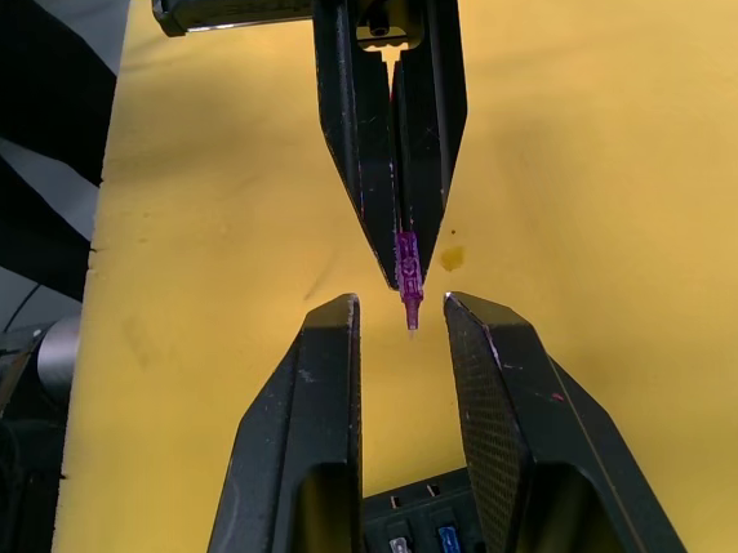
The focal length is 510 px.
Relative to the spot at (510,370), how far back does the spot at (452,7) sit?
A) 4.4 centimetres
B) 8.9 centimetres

A) 4.4 centimetres

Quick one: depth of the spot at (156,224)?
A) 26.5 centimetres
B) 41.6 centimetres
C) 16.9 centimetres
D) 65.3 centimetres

A) 26.5 centimetres

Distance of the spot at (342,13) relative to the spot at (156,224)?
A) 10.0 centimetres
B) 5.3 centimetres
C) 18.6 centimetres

C) 18.6 centimetres

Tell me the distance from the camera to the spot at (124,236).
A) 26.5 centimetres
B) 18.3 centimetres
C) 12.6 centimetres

A) 26.5 centimetres

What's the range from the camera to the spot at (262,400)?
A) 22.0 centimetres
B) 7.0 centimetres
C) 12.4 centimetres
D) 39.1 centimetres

B) 7.0 centimetres

